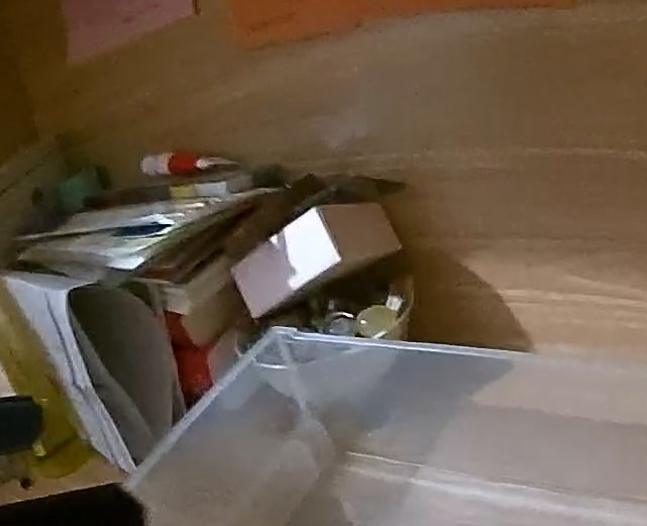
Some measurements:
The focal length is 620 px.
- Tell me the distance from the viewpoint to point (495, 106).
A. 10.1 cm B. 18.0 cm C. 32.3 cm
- C
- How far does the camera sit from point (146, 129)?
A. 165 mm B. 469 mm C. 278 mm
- B
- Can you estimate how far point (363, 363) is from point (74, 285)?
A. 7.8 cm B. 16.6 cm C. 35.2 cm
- B
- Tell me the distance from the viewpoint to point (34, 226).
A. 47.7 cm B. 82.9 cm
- A
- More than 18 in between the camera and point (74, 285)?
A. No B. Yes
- A
